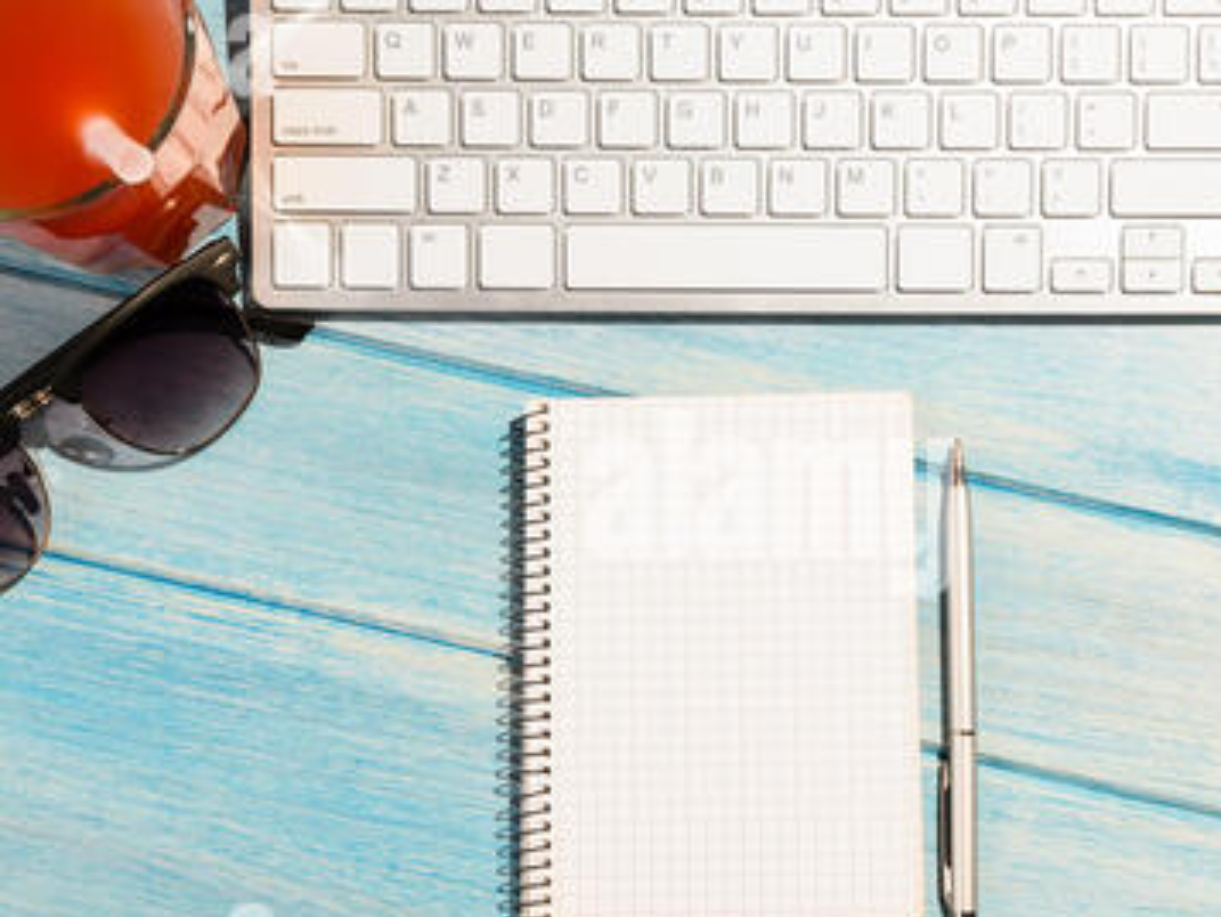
**Length of the straight line joining the sunglasses lens at column 172, row 374 and the spiral notebook at column 713, row 668?**
6.9 inches

**What's the depth of the spiral notebook in this frame?**
23.0 inches

**Grasp planning: width of the sunglasses lens at column 172, row 374?**
1.9 inches

